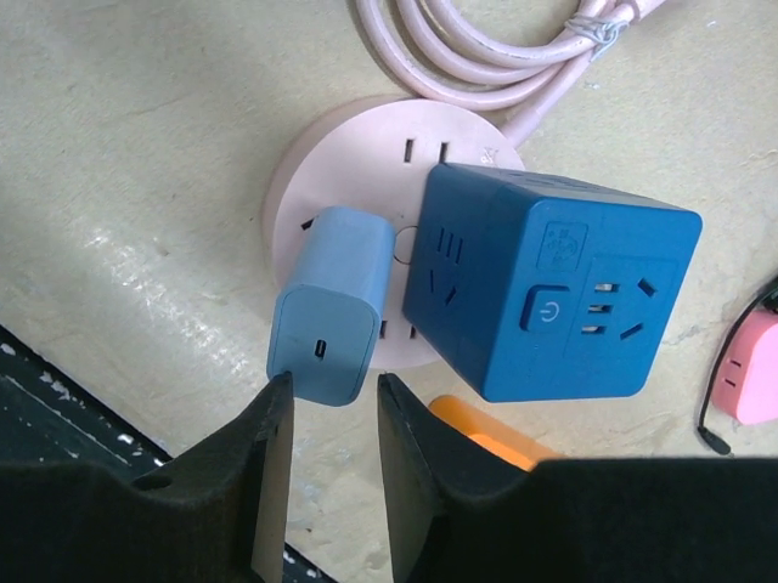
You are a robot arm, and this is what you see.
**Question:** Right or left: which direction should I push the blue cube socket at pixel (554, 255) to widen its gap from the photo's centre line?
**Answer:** Right.

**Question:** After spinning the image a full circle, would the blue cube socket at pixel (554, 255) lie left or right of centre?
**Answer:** Right.

